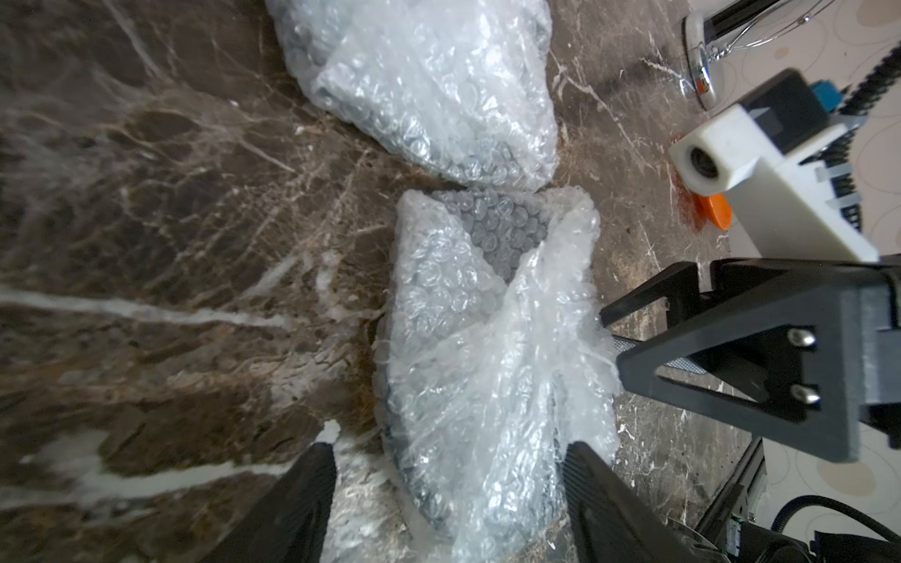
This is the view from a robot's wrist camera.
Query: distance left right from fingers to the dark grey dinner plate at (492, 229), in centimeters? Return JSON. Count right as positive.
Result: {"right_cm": 1.9}
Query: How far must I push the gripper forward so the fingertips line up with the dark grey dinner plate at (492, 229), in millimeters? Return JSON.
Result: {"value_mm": 63}
